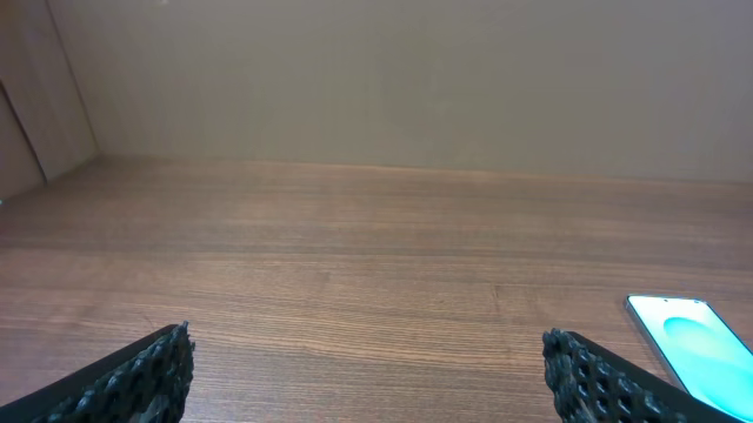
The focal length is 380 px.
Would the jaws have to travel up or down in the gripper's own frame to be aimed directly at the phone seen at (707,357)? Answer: Go down.
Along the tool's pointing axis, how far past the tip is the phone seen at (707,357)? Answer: 14.7 cm forward.
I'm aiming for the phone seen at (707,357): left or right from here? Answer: The phone seen at (707,357)? right.
